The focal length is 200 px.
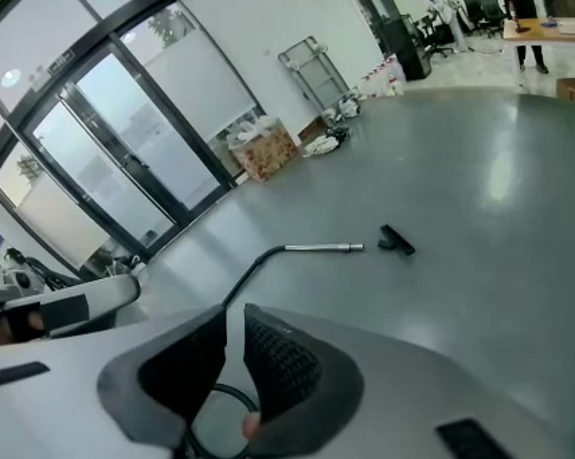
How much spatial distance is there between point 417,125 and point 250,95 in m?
1.904

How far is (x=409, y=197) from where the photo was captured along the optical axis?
1.151 metres

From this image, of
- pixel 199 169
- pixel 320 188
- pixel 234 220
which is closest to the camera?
pixel 320 188

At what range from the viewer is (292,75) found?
2.089m

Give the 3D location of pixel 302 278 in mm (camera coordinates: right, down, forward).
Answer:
(88, 270, 1137)

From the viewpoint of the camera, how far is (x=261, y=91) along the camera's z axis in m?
2.102

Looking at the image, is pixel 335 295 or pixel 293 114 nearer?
pixel 335 295

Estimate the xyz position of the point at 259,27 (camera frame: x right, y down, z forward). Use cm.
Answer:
(-18.2, -234.7, 170.9)

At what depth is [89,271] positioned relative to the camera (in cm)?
195.8

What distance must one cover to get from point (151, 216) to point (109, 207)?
0.543m

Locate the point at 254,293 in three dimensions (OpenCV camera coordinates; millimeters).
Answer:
(-190, 390, 1209)

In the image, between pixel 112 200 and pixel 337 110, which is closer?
pixel 112 200

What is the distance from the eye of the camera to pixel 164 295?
1.580 meters

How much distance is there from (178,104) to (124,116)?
647mm

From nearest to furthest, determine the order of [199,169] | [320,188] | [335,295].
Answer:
[335,295] → [320,188] → [199,169]

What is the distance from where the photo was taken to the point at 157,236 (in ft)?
7.466

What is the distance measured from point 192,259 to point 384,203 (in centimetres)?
166.7

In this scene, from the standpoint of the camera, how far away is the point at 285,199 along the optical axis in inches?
70.64

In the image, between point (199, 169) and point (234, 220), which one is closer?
point (234, 220)

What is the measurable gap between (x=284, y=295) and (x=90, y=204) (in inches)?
95.88

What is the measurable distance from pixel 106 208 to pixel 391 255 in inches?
110.18

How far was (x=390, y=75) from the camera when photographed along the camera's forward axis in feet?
8.743

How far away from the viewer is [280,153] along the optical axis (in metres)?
2.242
